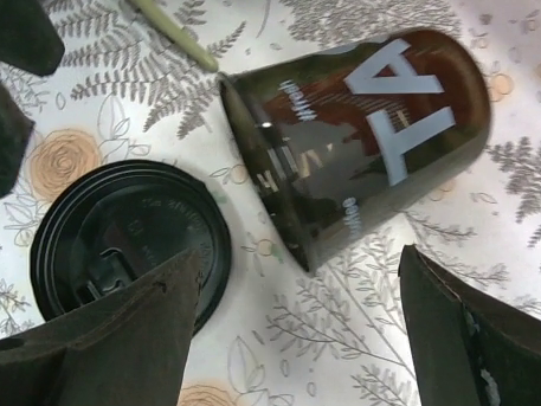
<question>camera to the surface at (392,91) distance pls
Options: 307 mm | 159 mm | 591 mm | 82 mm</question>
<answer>159 mm</answer>
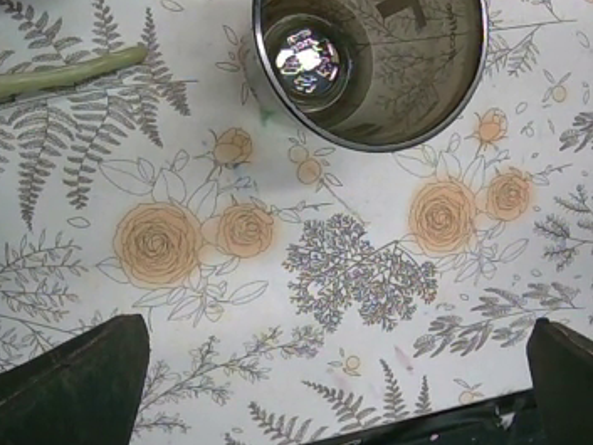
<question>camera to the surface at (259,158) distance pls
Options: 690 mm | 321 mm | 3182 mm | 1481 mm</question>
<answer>321 mm</answer>
